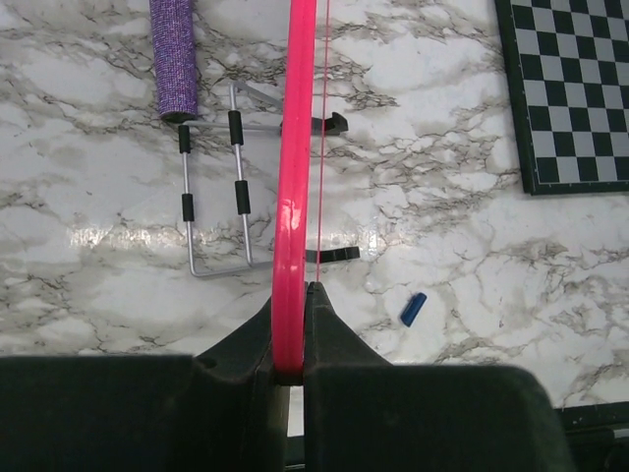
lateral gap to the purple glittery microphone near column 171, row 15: 13.5 centimeters left
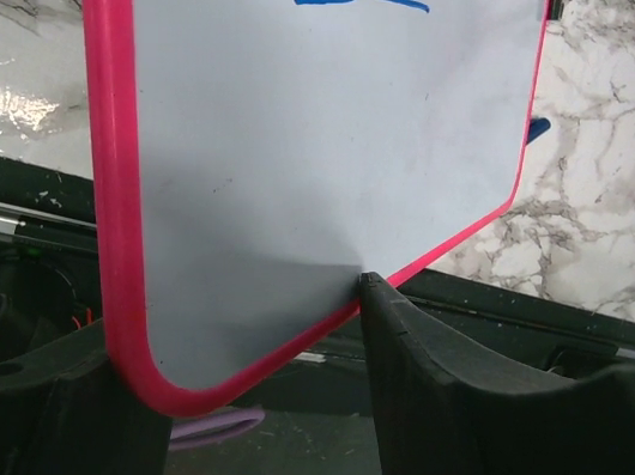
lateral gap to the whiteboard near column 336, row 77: 1.7 centimeters right
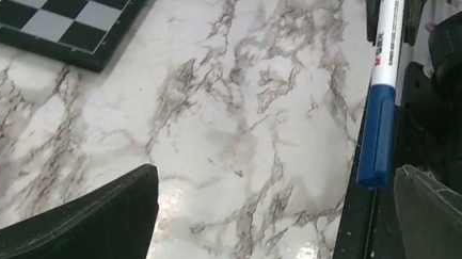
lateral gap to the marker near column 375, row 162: 3.7 centimeters right
